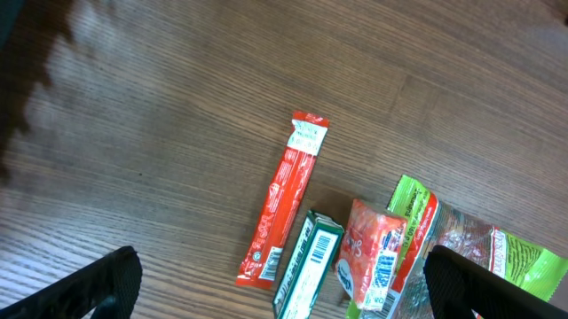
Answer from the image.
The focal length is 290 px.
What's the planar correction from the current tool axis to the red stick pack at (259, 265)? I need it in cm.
2.0 centimeters left; 11.3 centimeters down
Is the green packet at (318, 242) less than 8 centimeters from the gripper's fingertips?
no
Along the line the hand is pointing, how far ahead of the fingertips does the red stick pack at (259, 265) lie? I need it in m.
~0.107 meters
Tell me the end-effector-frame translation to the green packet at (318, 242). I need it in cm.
2.7 centimeters right; 8.3 centimeters down; 10.2 centimeters forward
